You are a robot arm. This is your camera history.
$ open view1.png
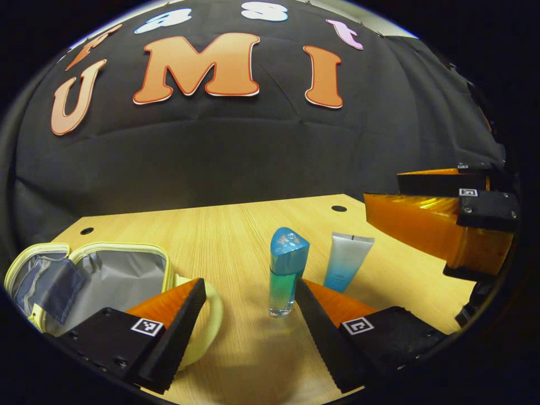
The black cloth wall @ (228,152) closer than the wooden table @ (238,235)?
No.
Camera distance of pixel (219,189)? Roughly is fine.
60 centimeters.
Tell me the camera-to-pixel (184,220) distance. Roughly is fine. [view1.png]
52 centimeters.
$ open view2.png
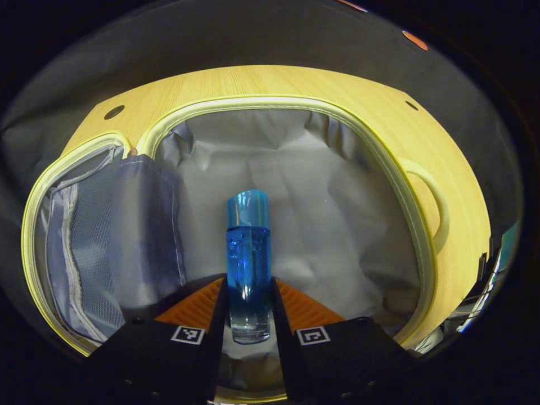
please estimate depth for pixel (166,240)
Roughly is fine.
12 centimeters.
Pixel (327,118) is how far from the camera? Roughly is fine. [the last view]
18 centimeters.
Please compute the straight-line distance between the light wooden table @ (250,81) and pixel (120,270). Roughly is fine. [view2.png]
43 centimeters.
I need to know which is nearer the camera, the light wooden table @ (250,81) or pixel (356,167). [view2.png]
Pixel (356,167).
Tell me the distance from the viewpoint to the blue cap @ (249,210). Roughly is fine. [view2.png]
14 centimeters.
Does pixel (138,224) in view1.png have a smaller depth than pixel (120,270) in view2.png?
No.
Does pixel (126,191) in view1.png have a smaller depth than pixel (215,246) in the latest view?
No.
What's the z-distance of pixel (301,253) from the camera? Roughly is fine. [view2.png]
16 centimeters.
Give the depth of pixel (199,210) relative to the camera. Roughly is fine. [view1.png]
60 centimeters.
